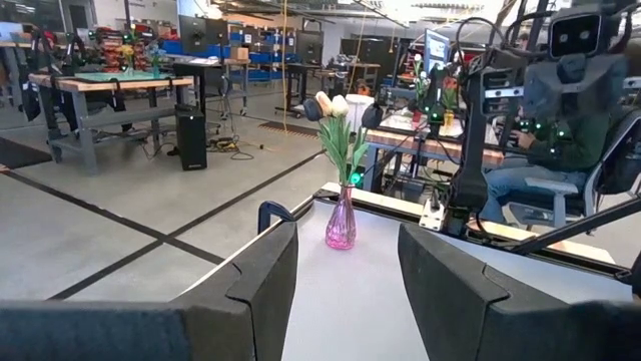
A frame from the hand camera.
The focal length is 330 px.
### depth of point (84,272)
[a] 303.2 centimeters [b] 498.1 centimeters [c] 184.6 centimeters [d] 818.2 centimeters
c

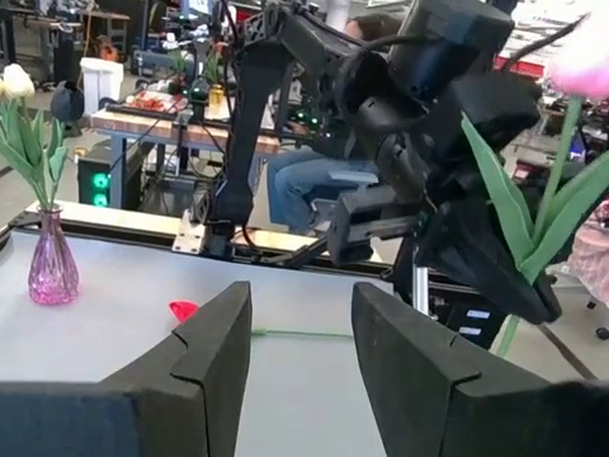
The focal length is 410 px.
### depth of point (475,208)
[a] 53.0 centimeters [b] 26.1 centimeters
b

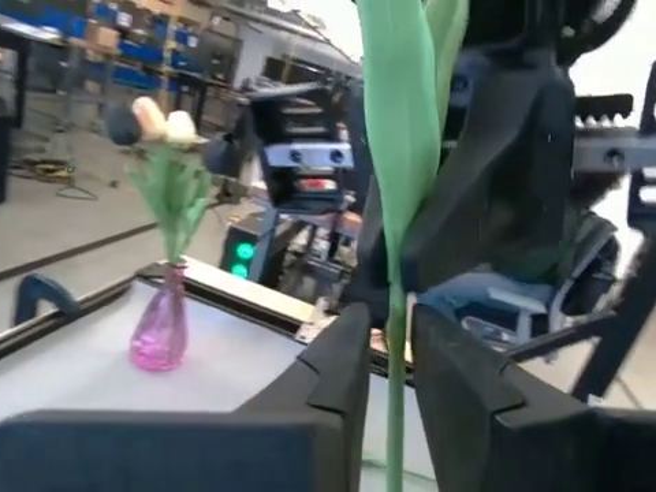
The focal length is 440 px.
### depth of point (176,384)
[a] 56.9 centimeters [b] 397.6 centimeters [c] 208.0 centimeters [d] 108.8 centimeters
a

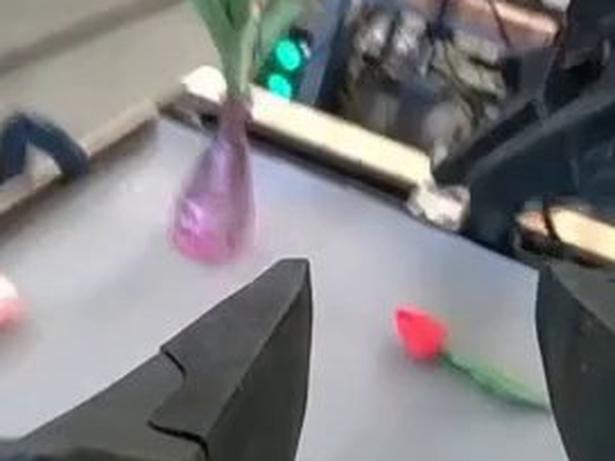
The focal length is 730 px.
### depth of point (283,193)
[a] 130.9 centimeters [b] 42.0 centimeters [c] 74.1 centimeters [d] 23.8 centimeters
c

